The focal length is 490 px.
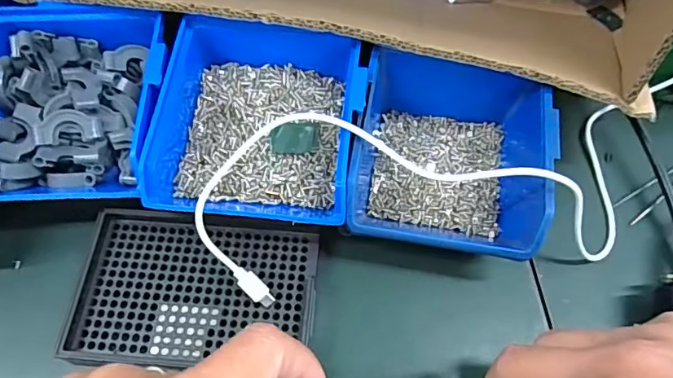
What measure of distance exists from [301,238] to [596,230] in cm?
19.4

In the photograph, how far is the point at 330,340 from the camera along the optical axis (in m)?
0.288

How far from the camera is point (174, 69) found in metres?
0.301

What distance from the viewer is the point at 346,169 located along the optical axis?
0.881 ft

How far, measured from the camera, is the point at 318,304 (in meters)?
0.296

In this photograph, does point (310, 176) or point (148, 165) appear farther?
point (310, 176)

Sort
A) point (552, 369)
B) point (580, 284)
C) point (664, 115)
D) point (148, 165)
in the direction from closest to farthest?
point (552, 369), point (148, 165), point (580, 284), point (664, 115)

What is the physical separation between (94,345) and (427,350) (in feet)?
0.624

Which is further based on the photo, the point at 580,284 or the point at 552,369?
the point at 580,284

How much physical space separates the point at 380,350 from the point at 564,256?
0.439 ft

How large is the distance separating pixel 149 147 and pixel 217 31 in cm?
10.4

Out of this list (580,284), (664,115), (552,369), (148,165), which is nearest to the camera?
(552,369)

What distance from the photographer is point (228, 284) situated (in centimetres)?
28.9

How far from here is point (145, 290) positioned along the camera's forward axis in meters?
0.288

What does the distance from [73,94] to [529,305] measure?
1.060 feet

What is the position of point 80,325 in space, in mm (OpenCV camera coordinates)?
(-145, 77, 277)

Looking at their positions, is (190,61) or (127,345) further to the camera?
(190,61)

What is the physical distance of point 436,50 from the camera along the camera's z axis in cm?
28.9

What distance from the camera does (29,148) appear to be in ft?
1.032

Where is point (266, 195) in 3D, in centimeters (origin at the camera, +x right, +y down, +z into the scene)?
(-4.4, 0.4, 30.8)

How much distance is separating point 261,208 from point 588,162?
0.230m

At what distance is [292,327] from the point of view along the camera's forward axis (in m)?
0.278

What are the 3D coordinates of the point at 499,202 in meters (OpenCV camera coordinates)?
(0.107, 0.009, 0.319)
